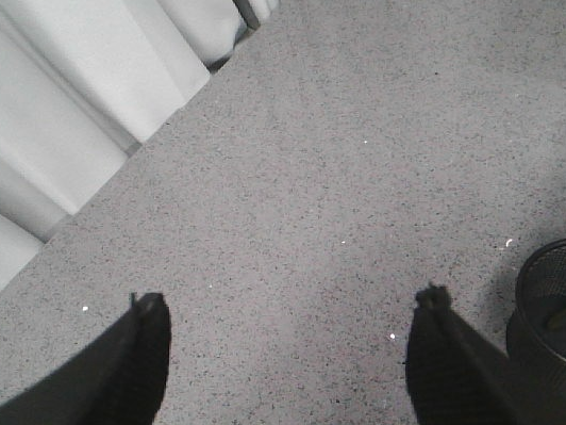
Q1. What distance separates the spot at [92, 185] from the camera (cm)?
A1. ~58.2 cm.

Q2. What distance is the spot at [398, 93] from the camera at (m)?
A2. ~0.574 m.

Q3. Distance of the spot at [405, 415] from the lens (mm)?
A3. ~410 mm.

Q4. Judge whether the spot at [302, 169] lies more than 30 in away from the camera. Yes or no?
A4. No.

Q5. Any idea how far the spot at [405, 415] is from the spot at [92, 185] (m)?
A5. ~0.394 m.

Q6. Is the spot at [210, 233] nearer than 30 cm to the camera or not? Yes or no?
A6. No.

